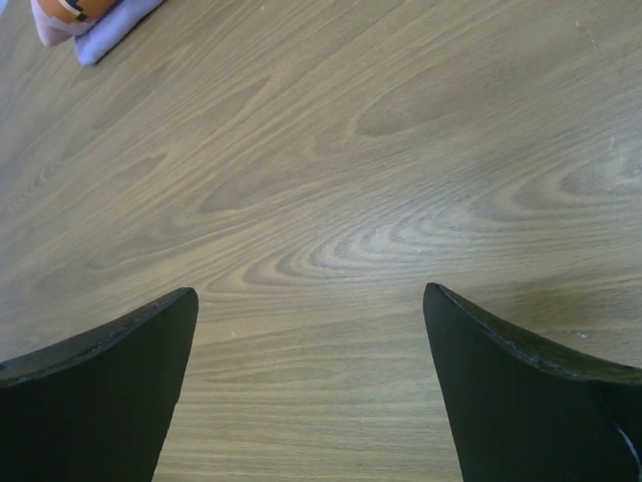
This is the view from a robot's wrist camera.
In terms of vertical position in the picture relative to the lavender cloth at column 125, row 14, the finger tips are further down.
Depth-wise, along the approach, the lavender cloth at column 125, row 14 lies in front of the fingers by 32 centimeters.
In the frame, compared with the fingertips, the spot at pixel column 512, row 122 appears higher.
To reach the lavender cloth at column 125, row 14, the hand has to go left.
